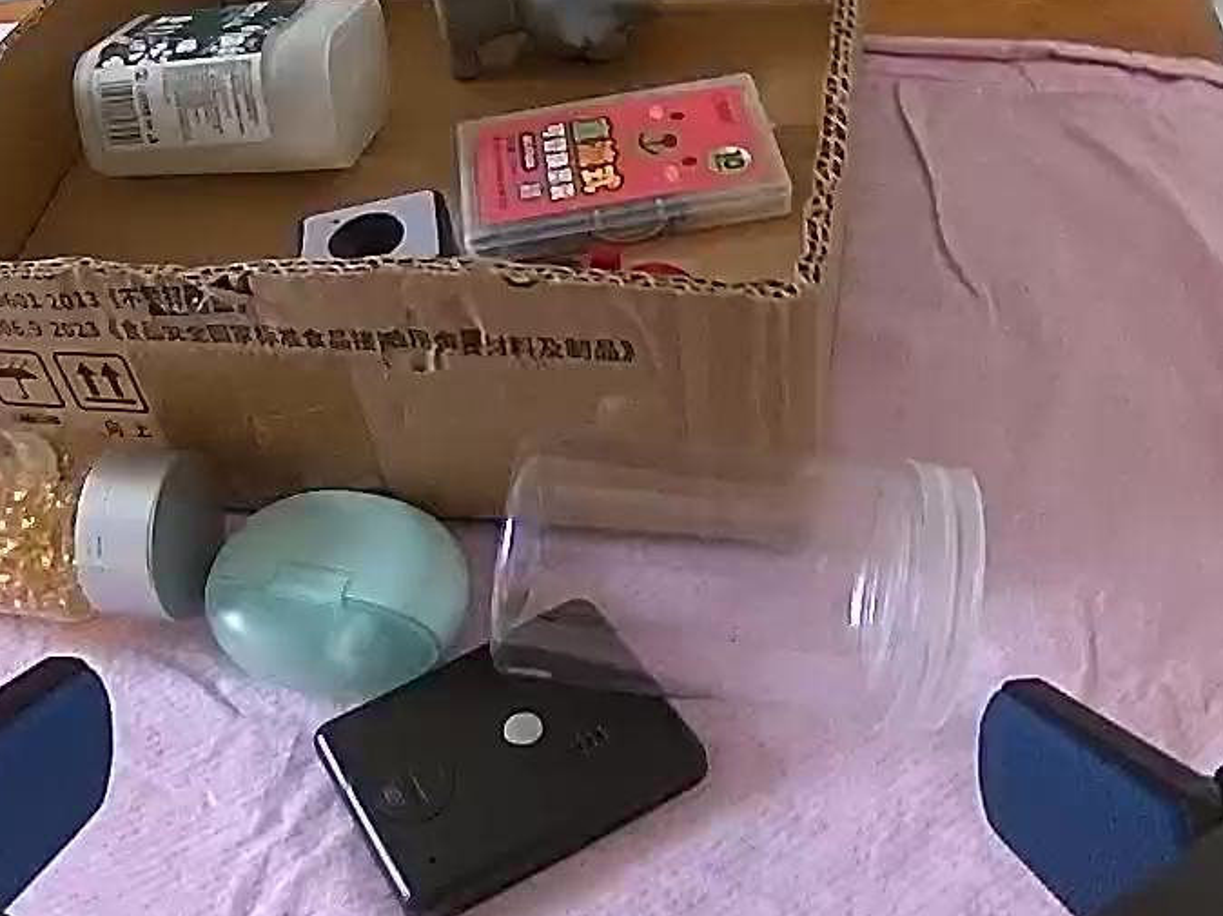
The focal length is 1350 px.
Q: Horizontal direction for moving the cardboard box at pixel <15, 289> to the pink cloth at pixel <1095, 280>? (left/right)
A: Right
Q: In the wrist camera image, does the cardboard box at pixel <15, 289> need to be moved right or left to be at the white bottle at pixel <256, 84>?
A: Right
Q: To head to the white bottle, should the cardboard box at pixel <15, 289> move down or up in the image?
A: Up
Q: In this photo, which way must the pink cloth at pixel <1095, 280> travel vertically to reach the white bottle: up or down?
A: Up
